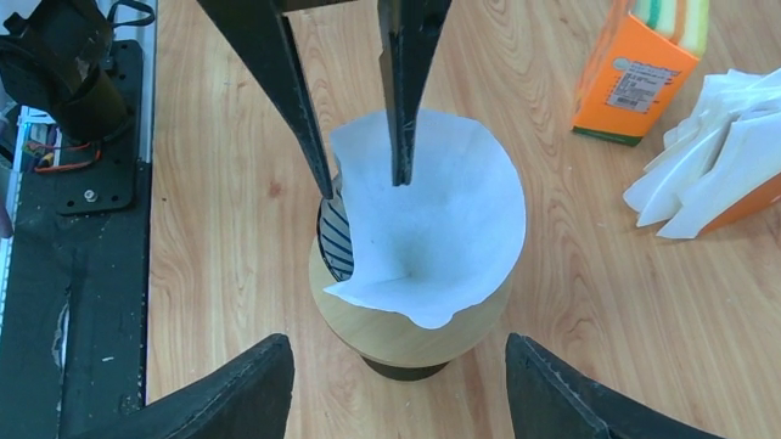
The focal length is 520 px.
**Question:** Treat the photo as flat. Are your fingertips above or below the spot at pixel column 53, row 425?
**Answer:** above

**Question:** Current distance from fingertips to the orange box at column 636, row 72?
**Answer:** 39.0 cm

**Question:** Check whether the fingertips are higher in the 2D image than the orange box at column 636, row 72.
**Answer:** no

